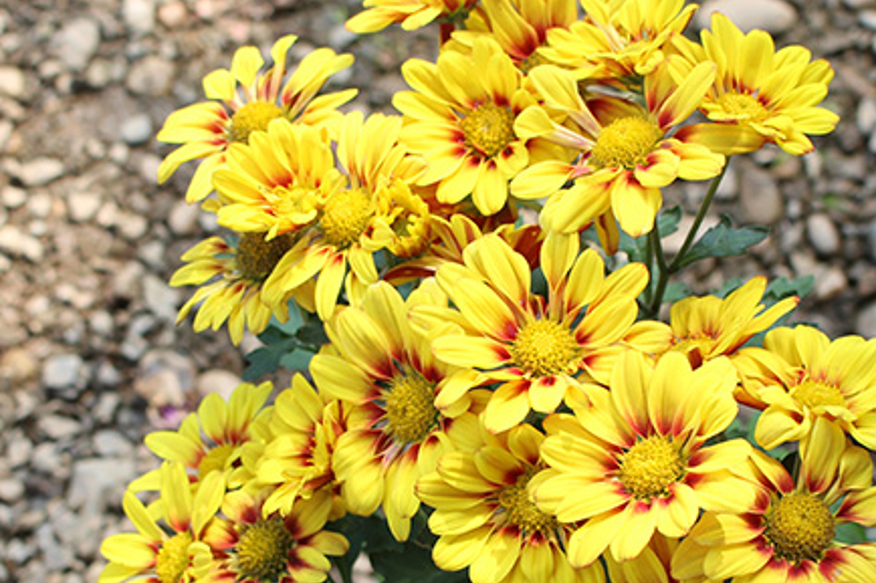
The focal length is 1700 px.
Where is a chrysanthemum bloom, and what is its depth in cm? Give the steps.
Location: (386, 406)
Edge pixels: (378, 283), (398, 539)
Apparent size = √((398 − 378)² + (539 − 283)²) = 257 px
True size ≈ 5.9 cm
Distance from the camera = focal length × true size / apparent size = 1700 × 5.9 / 257 = 39.0 cm
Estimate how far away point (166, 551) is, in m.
0.418
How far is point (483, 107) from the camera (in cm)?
41.4
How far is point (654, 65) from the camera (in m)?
0.392
